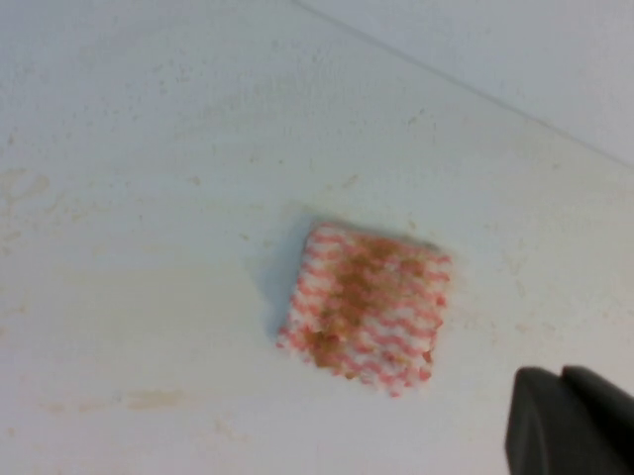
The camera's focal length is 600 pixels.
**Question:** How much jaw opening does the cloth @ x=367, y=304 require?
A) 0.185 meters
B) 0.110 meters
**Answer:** B) 0.110 meters

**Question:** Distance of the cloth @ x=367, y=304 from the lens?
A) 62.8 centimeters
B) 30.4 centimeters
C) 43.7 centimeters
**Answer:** C) 43.7 centimeters

